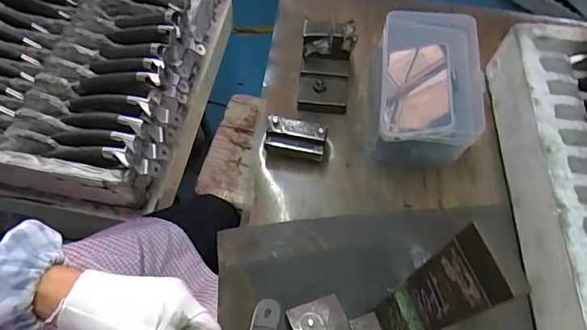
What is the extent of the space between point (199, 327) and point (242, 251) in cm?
17.5

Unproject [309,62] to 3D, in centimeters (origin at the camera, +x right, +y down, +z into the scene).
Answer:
(2.1, -13.6, 61.6)

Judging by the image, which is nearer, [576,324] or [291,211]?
[576,324]

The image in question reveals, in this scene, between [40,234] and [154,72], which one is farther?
[154,72]

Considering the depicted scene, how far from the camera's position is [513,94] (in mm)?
565

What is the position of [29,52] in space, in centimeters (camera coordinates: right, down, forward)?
(-43.1, -18.3, 75.4)

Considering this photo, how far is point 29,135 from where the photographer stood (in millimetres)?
654

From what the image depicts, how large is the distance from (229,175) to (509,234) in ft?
2.06

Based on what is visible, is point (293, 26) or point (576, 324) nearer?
point (576, 324)

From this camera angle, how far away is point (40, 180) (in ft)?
2.12

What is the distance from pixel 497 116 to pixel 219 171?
1.943 ft

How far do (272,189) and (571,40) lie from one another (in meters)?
0.42

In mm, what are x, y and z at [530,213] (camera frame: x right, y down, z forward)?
(252, 51, 490)

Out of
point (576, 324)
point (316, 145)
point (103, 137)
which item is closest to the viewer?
point (576, 324)

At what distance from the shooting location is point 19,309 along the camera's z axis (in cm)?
31.5

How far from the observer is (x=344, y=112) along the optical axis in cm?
60.1

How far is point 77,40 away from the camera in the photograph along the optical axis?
0.76 metres

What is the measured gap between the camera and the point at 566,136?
509 mm

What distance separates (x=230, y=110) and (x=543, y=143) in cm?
74.1

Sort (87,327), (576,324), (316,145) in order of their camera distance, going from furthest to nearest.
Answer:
(316,145), (576,324), (87,327)

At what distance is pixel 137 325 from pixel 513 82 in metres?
0.50

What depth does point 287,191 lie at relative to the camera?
55.9 centimetres

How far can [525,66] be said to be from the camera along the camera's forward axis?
1.788ft
